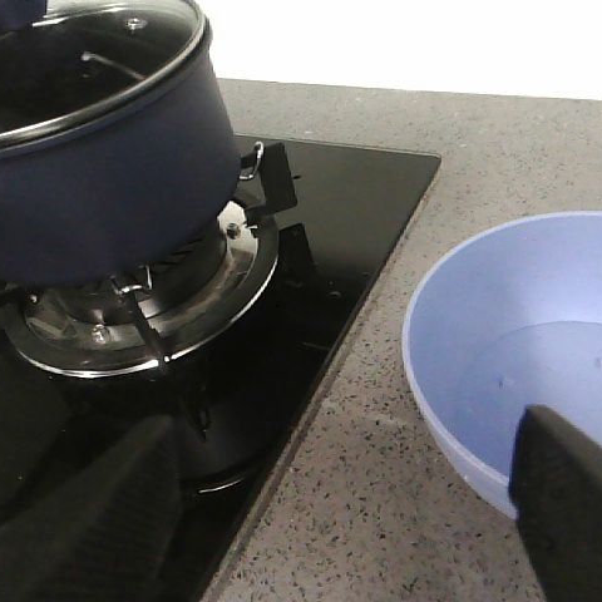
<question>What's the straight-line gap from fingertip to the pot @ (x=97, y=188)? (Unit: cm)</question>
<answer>Estimated at 20.8cm.</answer>
